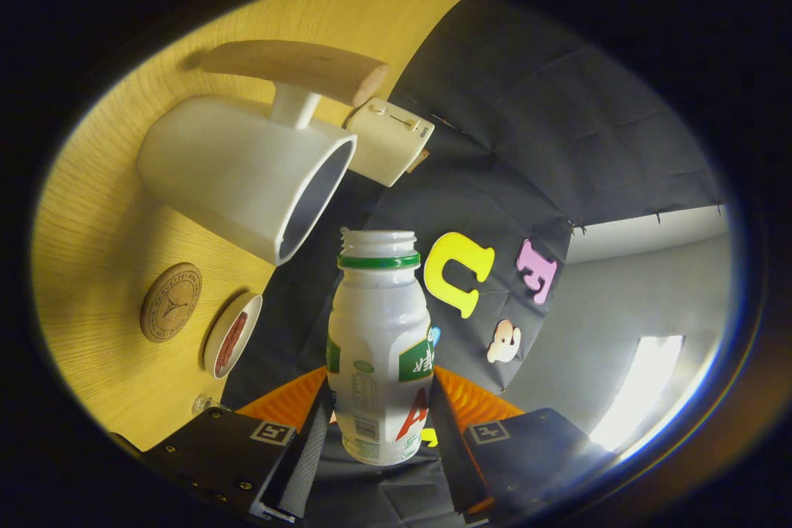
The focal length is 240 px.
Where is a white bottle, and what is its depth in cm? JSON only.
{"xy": [380, 345], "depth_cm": 9.8}
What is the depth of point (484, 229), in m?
1.06
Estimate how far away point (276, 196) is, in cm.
7.1
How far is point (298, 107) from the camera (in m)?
0.06
